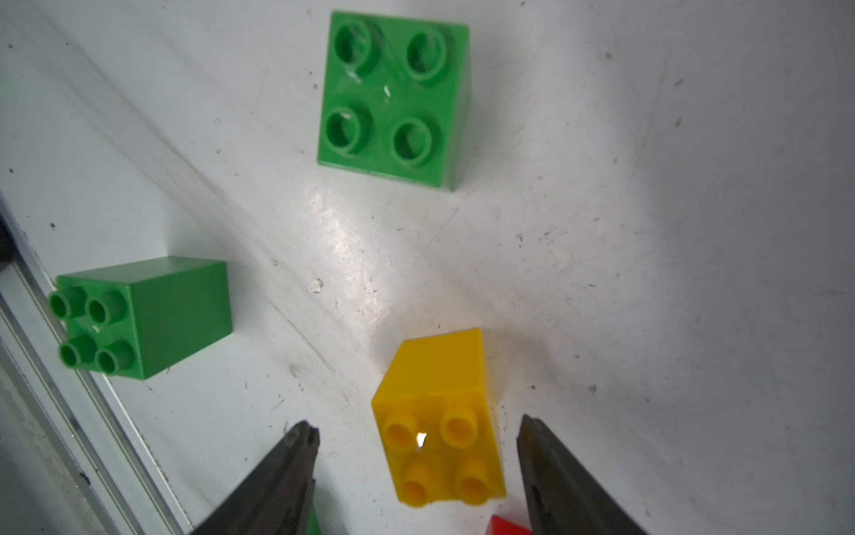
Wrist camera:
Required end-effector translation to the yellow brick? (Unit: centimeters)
right: 0.6 centimeters, up: 2.0 centimeters, back: 0.8 centimeters

